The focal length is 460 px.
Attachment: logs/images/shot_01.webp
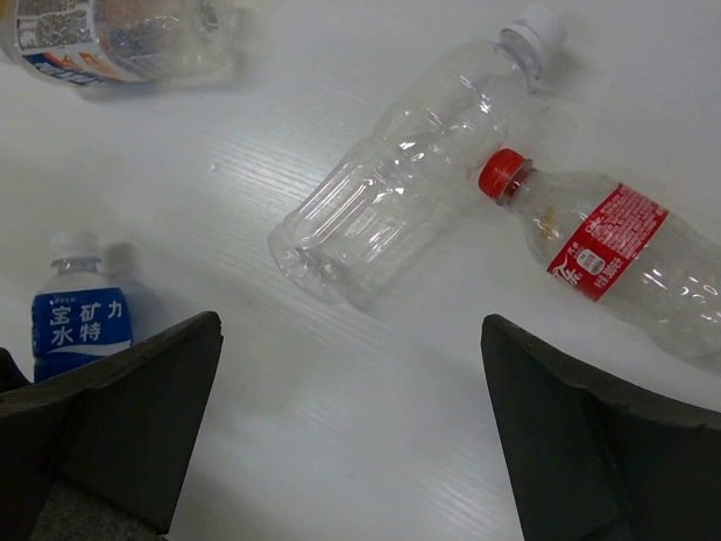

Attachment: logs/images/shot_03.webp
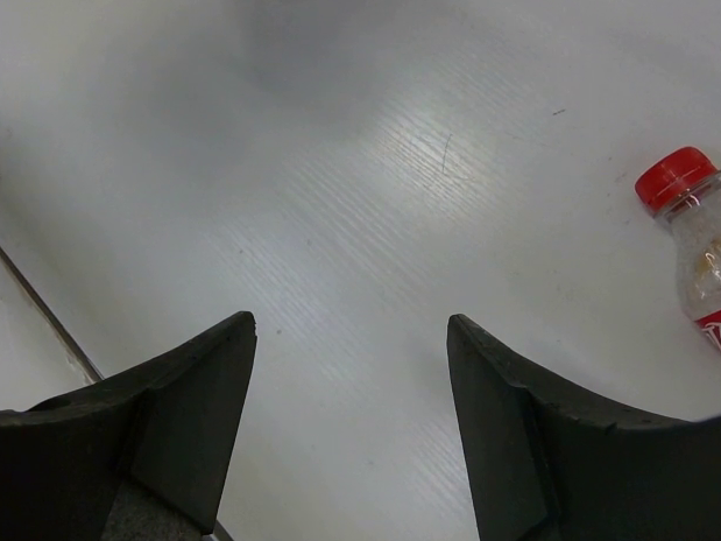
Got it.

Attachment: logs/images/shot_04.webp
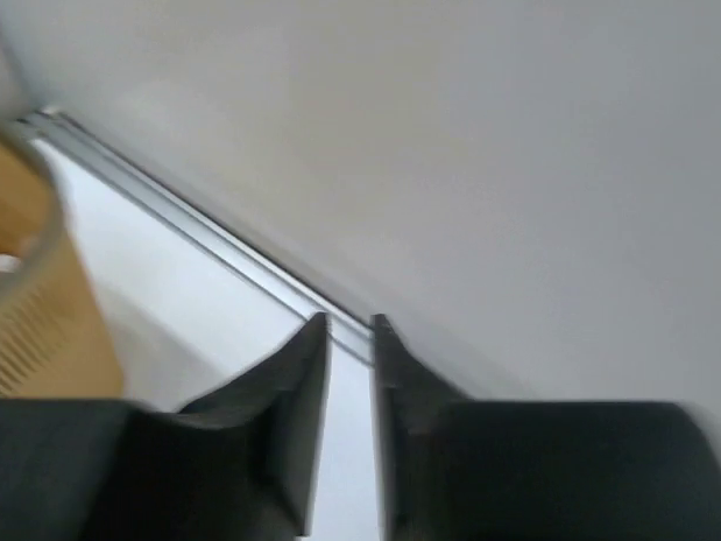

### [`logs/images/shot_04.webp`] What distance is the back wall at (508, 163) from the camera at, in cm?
33.8 centimeters.

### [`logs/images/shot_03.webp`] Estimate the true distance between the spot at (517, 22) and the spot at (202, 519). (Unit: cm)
26.5 centimeters.

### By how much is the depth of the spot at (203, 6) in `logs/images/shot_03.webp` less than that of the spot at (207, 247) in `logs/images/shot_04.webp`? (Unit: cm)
31.3 centimeters.

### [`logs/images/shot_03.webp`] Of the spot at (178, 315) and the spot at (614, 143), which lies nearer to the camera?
The spot at (614, 143).

